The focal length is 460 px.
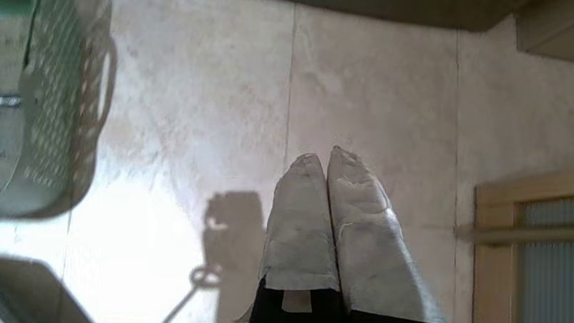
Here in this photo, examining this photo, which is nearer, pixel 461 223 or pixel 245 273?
pixel 245 273

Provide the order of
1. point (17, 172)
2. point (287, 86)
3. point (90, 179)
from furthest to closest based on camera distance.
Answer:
point (287, 86), point (90, 179), point (17, 172)

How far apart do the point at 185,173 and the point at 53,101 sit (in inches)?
9.88

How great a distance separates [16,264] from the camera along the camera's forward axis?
0.666 m

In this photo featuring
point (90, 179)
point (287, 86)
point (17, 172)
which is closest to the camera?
point (17, 172)

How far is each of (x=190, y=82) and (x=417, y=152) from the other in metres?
0.420

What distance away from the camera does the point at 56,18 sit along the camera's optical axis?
51.4cm

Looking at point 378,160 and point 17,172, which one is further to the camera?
point 378,160

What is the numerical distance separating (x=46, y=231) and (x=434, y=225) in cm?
64.3

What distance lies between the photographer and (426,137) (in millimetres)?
858

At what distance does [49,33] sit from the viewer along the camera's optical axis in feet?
1.620

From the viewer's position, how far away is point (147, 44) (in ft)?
2.513

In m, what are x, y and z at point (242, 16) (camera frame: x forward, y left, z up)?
(0.813, 0.077, 0.250)

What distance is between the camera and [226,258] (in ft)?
2.423

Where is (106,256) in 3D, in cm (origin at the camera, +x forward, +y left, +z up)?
(69.7, 27.5, -14.4)

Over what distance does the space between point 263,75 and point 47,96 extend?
15.06 inches

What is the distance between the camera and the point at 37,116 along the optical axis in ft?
1.517

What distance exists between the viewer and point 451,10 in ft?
2.699

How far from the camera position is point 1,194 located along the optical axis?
0.415 m

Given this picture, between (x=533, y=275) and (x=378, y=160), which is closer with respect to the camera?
(x=533, y=275)

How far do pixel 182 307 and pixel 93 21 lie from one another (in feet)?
1.563

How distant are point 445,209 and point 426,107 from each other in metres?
0.193

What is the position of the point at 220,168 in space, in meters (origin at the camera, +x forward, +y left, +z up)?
(0.761, 0.110, -0.011)
